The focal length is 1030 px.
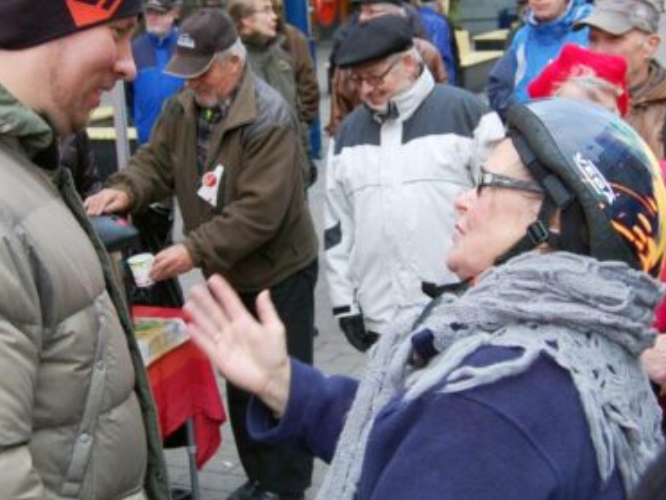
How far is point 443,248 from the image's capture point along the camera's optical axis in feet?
13.0

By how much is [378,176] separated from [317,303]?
350cm

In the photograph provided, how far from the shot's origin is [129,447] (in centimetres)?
207

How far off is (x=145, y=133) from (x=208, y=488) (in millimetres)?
3638

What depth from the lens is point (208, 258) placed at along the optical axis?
4123mm

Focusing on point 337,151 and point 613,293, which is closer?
point 613,293

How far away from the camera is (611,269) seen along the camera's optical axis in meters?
1.64

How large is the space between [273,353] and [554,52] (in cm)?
445

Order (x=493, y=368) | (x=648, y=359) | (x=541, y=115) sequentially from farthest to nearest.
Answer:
(x=648, y=359) → (x=541, y=115) → (x=493, y=368)

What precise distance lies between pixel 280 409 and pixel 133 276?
262cm

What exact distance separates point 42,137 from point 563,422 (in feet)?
3.75

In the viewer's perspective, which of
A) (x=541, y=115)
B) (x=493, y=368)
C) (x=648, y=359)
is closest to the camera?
(x=493, y=368)

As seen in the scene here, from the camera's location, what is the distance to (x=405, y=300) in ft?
13.3

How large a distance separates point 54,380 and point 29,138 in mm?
478

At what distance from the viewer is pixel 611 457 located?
1.49 metres

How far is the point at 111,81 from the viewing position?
7.39 ft

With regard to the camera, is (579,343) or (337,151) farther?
(337,151)

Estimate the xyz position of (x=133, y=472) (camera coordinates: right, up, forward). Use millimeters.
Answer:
(-404, -448, 2097)

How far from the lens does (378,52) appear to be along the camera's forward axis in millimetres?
3957

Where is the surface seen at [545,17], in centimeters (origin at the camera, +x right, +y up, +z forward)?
(125, 137, 601)

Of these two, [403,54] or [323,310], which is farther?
[323,310]

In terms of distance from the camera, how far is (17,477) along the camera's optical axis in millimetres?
1726

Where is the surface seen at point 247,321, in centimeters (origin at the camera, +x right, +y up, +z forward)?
(-17, -14, 204)
